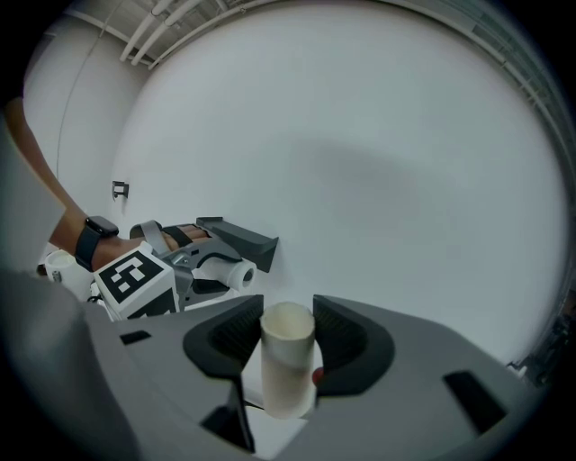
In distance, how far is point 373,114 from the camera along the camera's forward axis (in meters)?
0.22

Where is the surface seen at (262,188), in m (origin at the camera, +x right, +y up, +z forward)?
(-0.063, 0.092, 0.299)

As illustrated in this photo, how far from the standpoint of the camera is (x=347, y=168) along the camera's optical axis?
0.817 ft

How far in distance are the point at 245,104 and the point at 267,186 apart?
0.885 feet

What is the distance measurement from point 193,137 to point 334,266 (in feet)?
1.89

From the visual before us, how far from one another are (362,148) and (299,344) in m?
0.33

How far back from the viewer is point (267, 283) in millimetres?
316

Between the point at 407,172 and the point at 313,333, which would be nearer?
the point at 313,333

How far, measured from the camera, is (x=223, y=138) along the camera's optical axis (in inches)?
12.58

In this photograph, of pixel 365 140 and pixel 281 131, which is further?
pixel 281 131

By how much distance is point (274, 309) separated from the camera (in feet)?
0.30

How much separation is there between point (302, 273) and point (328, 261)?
0.06m

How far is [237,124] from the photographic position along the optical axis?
0.31 m

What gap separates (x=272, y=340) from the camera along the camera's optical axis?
0.07m

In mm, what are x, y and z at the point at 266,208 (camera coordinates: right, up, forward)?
(-52, 46, 300)

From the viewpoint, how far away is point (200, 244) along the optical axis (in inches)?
5.56

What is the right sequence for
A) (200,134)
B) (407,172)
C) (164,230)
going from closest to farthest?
(164,230)
(407,172)
(200,134)

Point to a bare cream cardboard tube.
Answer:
[286, 374]
